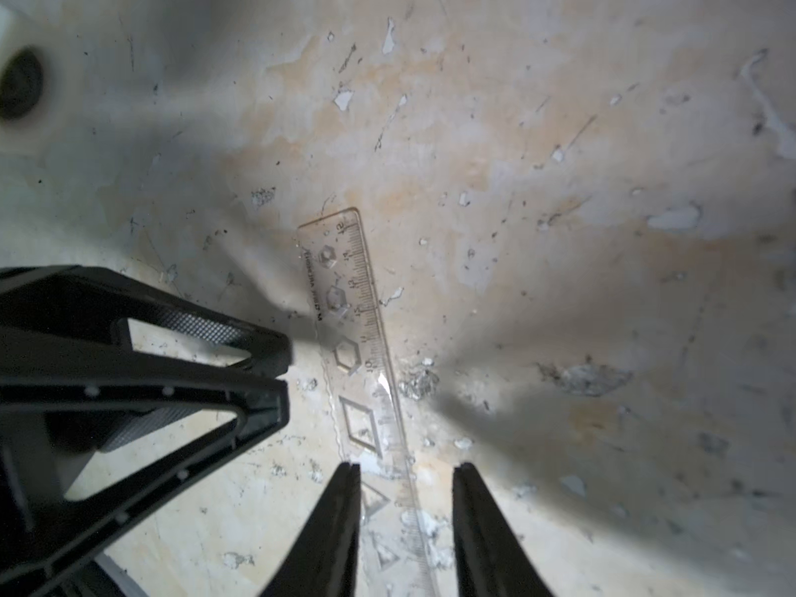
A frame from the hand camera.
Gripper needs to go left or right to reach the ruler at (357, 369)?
left
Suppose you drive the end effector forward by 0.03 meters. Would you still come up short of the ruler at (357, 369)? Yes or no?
yes
